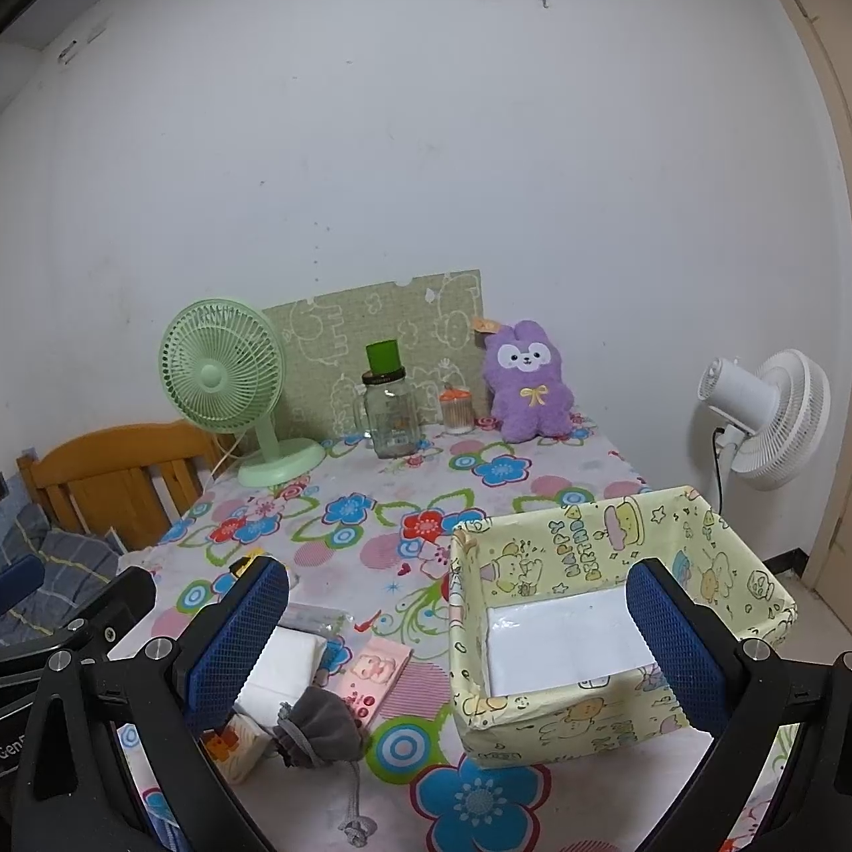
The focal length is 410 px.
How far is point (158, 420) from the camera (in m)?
0.764
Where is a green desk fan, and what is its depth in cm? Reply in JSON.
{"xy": [221, 353], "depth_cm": 50.6}
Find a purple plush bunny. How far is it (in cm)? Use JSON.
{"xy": [524, 365], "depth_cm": 65.4}
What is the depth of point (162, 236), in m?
0.614
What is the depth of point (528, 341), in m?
0.686
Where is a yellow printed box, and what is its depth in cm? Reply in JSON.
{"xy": [509, 559], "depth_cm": 29.8}
